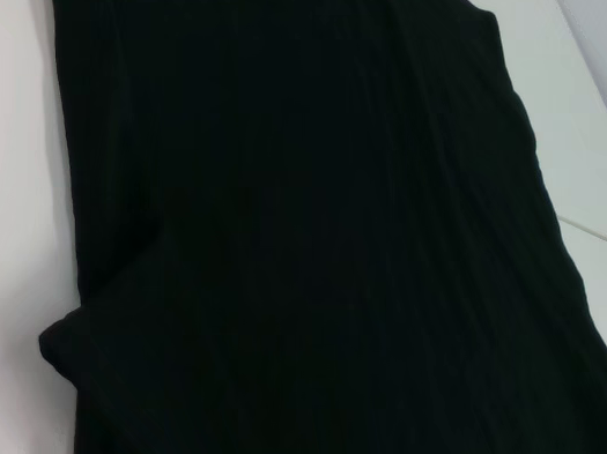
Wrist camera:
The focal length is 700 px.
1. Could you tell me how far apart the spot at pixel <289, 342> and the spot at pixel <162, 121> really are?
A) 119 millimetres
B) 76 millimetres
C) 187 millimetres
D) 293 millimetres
A
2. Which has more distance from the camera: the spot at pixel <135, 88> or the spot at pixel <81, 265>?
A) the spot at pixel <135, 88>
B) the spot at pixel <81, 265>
A
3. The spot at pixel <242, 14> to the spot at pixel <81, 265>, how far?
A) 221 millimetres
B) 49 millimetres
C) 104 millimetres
A
